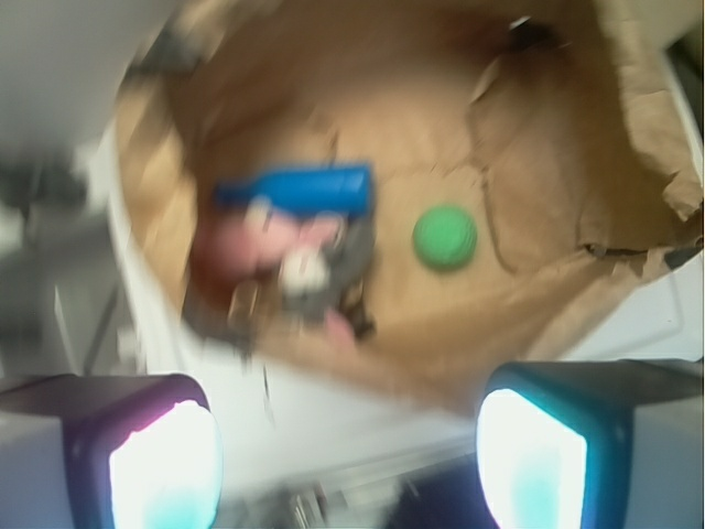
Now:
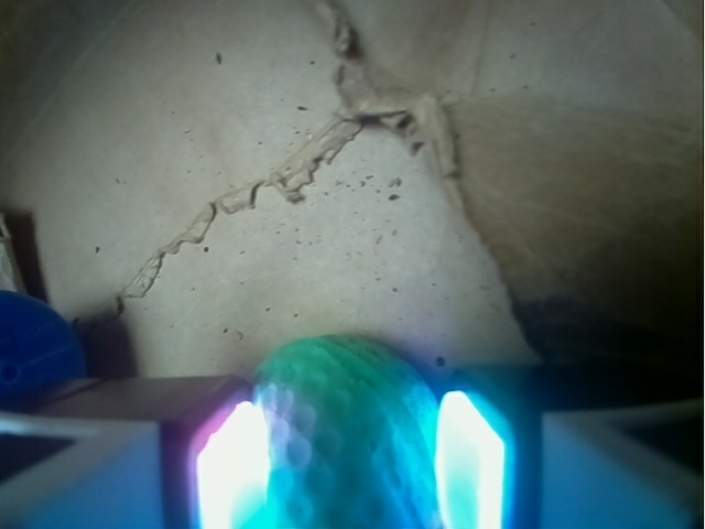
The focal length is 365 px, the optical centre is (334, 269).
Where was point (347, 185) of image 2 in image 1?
[462, 177]
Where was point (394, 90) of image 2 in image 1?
[482, 157]
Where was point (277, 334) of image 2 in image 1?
[429, 211]
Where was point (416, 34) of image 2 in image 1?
[493, 145]
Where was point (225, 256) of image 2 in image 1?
[419, 184]
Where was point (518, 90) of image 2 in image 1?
[512, 169]
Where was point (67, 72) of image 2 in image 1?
[371, 98]
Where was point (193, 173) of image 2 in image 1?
[416, 157]
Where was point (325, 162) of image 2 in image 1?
[458, 169]
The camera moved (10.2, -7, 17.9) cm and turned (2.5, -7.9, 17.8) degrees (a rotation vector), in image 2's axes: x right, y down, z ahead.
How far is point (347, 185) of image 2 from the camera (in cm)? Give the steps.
In image 1: (462, 177)
Lens distortion: small
With the camera's turn undone = (462, 177) rotated by (-2.5, 7.9, -17.8) degrees = (485, 145)
Disparity in x = 485 − 347 = 138 px
Pixels from centre = 485 − 334 = 151 px
Depth = (focal length × move right − pixels from centre × move ahead) ÷ disparity = (365 × 10.2 − 151 × 17.9) ÷ 138 = (3723 − 2702.9) ÷ 138 = 1020.1 ÷ 138 = 7.4 cm
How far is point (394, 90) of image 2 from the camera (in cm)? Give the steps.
In image 1: (482, 157)
Lens distortion: small
With the camera's turn undone = (482, 157) rotated by (-2.5, 7.9, -17.8) degrees = (499, 118)
Disparity in x = 499 − 394 = 105 px
Pixels from centre = 499 − 334 = 165 px
Depth = (focal length × move right − pixels from centre × move ahead) ÷ disparity = (365 × 10.2 − 165 × 17.9) ÷ 105 = (3723 − 2953.5) ÷ 105 = 769.5 ÷ 105 = 7.3 cm
